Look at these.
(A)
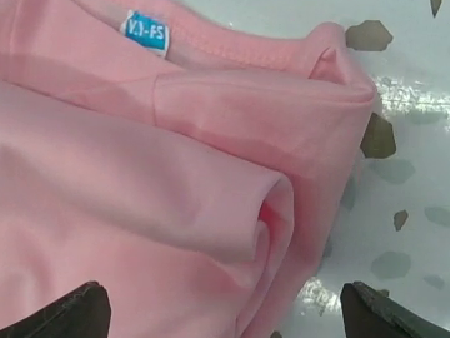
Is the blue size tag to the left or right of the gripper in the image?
Left.

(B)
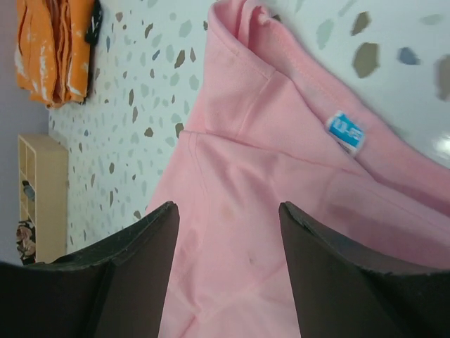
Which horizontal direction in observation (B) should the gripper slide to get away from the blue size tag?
Left.

